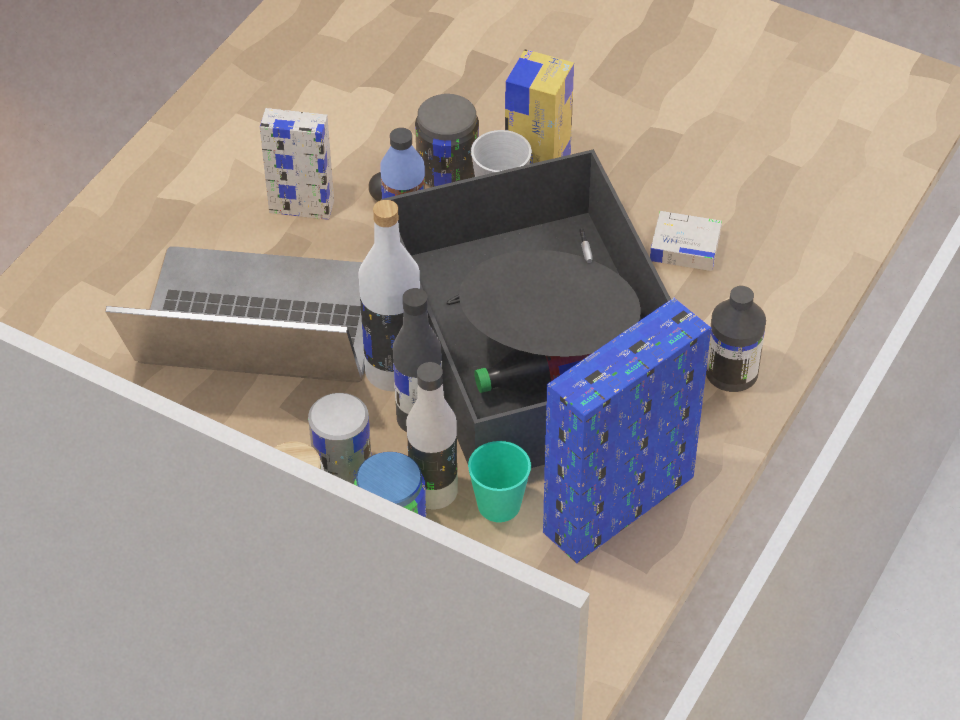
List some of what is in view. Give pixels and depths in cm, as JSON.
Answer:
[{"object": "box", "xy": [297, 163], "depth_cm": 293.5}]

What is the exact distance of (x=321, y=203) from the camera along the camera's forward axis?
2988mm

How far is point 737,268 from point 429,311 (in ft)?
1.537

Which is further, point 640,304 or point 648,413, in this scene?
point 640,304

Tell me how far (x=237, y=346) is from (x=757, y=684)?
780mm

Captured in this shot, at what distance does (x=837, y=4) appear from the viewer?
427.7 centimetres

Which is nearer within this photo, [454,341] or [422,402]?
[422,402]

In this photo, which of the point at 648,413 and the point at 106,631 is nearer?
the point at 648,413

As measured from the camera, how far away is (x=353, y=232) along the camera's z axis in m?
2.996

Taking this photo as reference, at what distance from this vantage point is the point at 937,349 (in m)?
2.997

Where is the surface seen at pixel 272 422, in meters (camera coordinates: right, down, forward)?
(-0.267, 0.080, 2.780)

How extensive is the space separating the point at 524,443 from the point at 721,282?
16.61 inches

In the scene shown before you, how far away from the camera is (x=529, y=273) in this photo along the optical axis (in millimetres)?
2826

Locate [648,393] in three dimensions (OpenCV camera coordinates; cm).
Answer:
(19.4, 3.9, 249.1)

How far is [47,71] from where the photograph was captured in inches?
163.81

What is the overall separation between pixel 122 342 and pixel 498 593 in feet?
2.862

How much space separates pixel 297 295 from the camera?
2905 mm

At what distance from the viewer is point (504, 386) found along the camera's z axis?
9.092 feet
